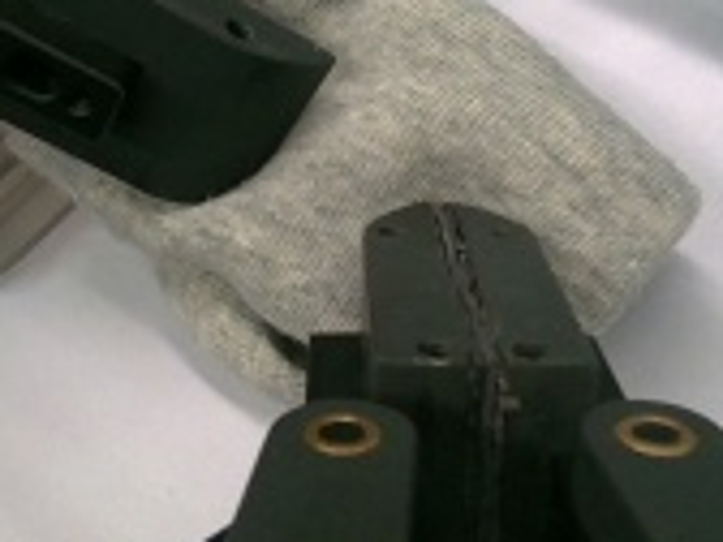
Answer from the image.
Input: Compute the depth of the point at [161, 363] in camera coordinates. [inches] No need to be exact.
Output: 5 inches from the camera.
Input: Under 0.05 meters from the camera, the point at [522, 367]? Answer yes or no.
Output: no
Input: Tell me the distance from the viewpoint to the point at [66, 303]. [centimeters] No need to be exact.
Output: Estimated at 14 centimeters.
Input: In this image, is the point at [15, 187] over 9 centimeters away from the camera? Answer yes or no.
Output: yes
